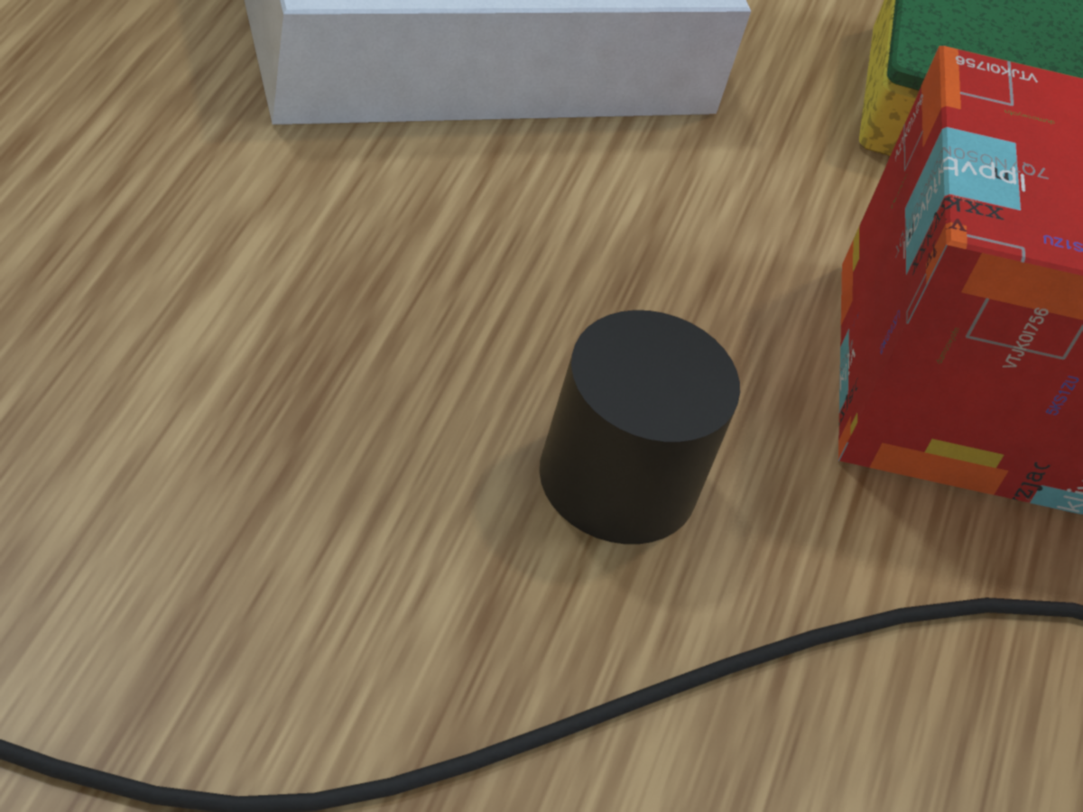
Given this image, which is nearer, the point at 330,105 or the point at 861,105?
the point at 330,105

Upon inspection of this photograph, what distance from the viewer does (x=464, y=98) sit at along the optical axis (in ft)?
1.566

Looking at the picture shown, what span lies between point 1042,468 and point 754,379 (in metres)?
0.071

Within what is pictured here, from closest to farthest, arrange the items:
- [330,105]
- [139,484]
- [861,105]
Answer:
[139,484] < [330,105] < [861,105]

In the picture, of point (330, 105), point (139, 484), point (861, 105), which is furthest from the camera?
point (861, 105)

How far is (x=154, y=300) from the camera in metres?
0.423

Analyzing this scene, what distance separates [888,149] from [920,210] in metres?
0.104

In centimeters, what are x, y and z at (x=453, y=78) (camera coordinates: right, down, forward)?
(-2.3, -8.5, 47.1)

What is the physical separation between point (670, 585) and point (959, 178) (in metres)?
0.107

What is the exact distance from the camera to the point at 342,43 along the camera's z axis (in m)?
0.453

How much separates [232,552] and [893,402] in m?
0.151

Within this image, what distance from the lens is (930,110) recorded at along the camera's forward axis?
415 mm

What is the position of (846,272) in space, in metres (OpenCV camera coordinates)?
(0.078, -0.034, 0.467)

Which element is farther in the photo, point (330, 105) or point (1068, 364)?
point (330, 105)

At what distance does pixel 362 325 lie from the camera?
430mm

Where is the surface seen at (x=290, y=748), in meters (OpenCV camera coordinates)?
(-0.049, 0.067, 0.356)

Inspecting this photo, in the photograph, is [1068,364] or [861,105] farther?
[861,105]

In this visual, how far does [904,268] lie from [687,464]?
0.228 feet

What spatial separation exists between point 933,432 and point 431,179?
14.3 cm

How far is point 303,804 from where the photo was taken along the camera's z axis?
0.345m

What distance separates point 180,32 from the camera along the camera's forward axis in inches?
19.12

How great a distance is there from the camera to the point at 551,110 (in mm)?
488

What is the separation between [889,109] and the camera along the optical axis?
0.494 m
